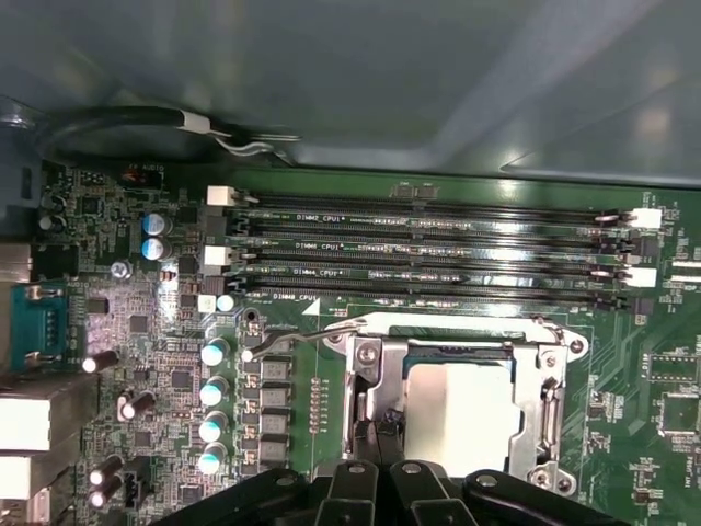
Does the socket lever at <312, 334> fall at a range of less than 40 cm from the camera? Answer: Yes.
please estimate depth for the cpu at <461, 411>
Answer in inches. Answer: It's roughly 6.4 in from the lens.
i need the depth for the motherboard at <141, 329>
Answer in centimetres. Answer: It's 16.7 cm away.
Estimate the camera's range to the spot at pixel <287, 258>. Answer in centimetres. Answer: The spot at pixel <287, 258> sits about 16.5 cm away.
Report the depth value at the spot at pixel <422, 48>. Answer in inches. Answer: It's about 2.8 in away.
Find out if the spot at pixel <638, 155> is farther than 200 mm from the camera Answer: No.
